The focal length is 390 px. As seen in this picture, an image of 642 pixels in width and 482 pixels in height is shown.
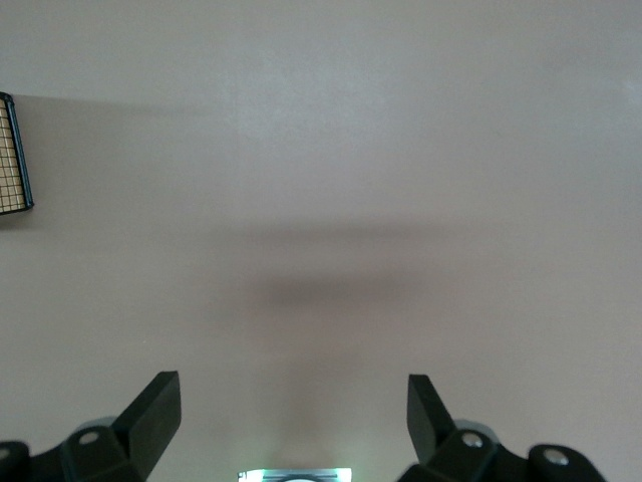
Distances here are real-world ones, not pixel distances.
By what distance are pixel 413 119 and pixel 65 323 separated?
0.611 m

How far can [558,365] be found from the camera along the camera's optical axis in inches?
25.12

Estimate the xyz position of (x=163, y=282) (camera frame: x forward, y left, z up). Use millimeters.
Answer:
(590, 245, -61)

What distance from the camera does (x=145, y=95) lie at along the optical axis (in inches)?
20.88

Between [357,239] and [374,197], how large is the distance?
0.221 ft

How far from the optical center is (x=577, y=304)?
2.016 ft

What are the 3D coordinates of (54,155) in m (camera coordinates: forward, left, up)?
(0.545, 0.381, 0.124)

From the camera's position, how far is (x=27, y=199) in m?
0.548

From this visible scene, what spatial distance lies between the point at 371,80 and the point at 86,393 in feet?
2.159

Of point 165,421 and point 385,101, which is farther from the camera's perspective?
point 385,101

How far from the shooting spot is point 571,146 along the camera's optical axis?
56.0 centimetres

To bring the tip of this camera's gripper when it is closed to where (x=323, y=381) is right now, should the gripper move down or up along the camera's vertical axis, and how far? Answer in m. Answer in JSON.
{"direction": "down", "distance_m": 0.166}

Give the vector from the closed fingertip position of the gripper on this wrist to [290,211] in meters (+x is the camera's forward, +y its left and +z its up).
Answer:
(0.406, 0.038, 0.105)

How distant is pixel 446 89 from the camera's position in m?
0.539

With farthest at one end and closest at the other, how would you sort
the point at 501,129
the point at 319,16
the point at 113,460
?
1. the point at 501,129
2. the point at 319,16
3. the point at 113,460

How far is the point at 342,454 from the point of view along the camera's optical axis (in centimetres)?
66.5

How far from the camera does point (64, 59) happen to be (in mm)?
518

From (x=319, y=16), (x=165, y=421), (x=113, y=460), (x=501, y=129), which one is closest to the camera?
(x=113, y=460)

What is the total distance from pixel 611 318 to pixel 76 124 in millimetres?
864

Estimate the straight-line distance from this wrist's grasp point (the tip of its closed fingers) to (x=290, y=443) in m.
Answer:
0.571

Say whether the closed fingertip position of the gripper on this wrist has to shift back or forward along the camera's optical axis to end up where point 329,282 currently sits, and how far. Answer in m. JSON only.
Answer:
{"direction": "forward", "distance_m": 0.432}

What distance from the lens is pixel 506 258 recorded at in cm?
59.5

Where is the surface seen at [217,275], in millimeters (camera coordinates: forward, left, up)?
(589, 161, -50)

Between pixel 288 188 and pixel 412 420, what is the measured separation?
45.4 cm

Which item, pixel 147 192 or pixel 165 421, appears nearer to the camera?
pixel 165 421

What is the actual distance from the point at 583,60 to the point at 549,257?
283 millimetres

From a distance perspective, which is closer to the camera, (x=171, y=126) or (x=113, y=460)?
(x=113, y=460)
